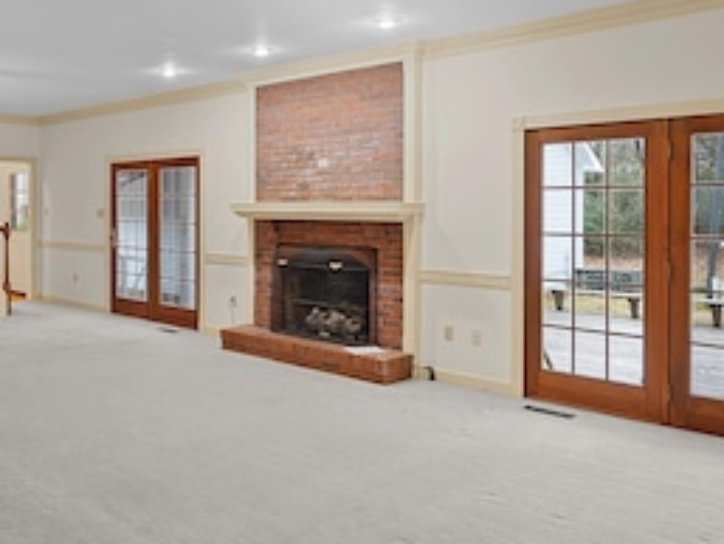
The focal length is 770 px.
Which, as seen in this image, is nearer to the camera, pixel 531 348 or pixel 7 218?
pixel 531 348

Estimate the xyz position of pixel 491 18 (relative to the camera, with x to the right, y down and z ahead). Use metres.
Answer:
(0.83, -1.76, 5.57)

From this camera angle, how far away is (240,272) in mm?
7897

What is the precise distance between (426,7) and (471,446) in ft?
9.00

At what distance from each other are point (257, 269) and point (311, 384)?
189 cm

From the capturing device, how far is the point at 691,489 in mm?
4331

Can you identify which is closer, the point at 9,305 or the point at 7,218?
the point at 9,305

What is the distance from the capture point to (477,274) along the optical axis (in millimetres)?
6247

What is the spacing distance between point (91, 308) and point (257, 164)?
11.7 feet

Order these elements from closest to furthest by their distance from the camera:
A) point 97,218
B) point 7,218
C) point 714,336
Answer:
1. point 714,336
2. point 97,218
3. point 7,218

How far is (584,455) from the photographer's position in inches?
188

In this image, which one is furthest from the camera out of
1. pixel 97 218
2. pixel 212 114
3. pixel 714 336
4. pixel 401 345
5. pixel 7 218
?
pixel 7 218

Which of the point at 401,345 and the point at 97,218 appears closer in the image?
the point at 401,345

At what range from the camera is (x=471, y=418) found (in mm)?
5385

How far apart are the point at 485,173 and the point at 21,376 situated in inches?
154

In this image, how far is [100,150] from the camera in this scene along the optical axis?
9.37 metres

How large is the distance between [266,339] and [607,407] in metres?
2.73

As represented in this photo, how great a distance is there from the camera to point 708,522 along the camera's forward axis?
3897 millimetres

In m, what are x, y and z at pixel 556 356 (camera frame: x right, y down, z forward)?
(1.27, 0.57, 5.99)

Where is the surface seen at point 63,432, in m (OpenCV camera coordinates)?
(-1.78, 0.96, 4.38)

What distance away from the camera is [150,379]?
19.3 ft

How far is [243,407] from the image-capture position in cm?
522

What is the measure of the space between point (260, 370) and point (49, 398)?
1.86m
